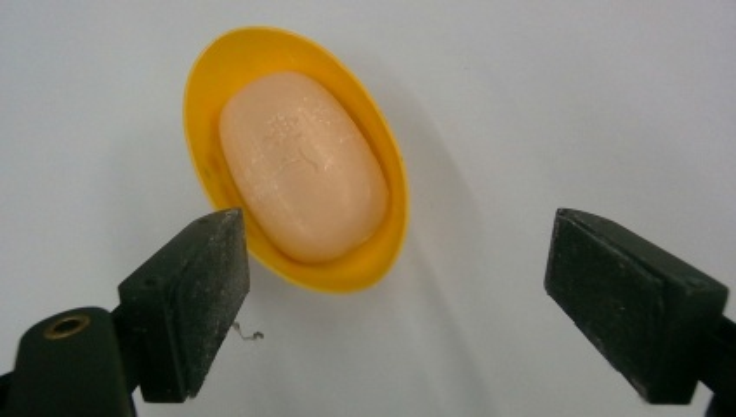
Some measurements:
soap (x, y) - (301, 164)
